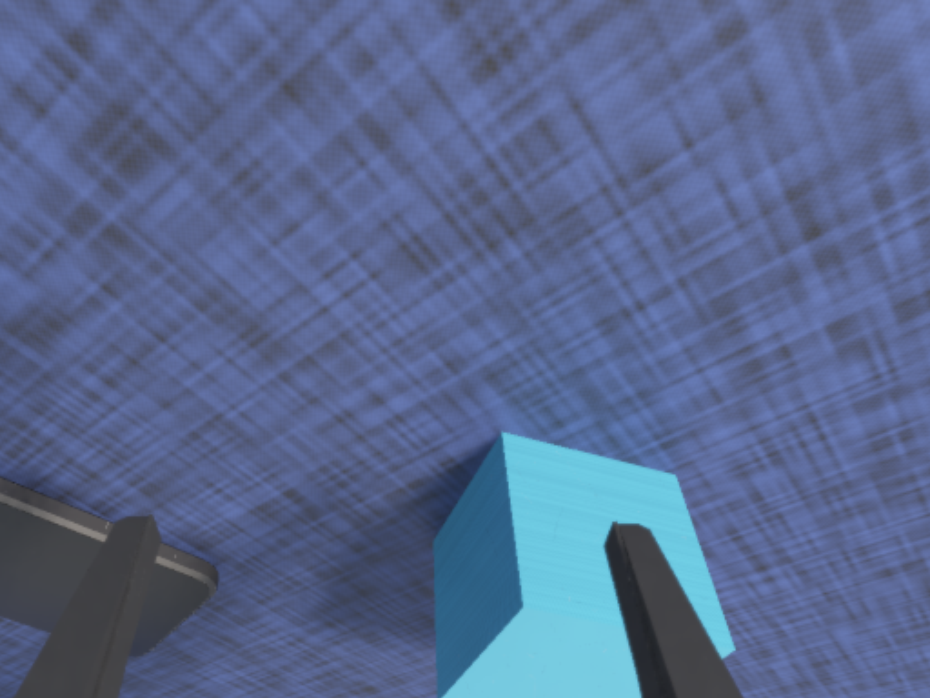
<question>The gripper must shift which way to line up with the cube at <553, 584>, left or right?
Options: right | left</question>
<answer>right</answer>
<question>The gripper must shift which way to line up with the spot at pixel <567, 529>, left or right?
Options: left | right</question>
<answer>right</answer>
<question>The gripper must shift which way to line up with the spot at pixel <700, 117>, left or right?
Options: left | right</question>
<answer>right</answer>
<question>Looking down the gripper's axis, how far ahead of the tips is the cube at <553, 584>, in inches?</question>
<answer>0.5 in</answer>
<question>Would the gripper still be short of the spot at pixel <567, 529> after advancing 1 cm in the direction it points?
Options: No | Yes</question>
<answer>Yes</answer>
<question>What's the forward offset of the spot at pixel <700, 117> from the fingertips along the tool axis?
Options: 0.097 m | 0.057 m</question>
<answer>0.057 m</answer>
